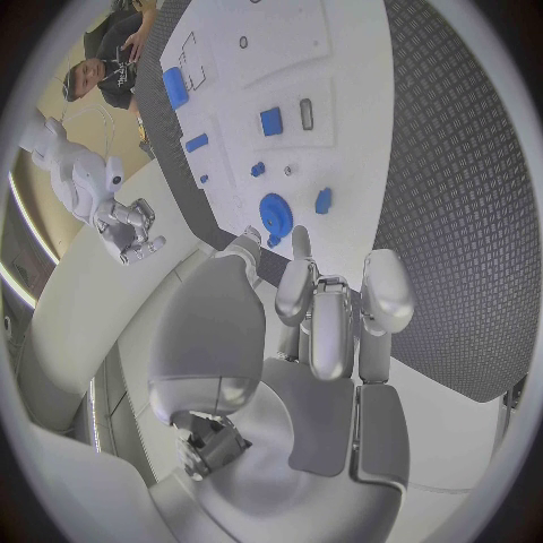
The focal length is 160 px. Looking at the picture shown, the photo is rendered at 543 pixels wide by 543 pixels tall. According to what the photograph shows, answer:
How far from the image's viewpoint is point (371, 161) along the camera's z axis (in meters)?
0.107

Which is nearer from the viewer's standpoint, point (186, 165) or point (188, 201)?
point (186, 165)

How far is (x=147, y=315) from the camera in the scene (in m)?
1.137

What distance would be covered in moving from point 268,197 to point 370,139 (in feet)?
0.478

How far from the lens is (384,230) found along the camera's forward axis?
143 mm

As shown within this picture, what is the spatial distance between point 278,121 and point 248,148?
0.069 metres

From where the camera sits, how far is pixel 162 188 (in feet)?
3.542

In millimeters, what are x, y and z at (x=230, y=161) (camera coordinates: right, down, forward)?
(-70, -147, 219)

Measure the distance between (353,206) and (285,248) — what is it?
0.146m

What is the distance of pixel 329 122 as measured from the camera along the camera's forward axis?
0.107 meters

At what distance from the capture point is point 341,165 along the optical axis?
129 millimetres

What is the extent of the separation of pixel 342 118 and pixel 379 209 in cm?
7.9

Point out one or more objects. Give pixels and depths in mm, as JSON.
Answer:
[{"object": "small block", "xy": [272, 120], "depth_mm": 124}]

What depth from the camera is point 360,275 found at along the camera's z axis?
0.193 metres

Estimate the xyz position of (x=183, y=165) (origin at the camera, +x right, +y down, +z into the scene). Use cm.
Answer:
(-24.9, -24.1, 34.5)

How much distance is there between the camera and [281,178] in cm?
18.6

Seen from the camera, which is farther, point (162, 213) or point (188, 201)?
point (162, 213)

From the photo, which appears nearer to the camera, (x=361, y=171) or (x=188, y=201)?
(x=361, y=171)
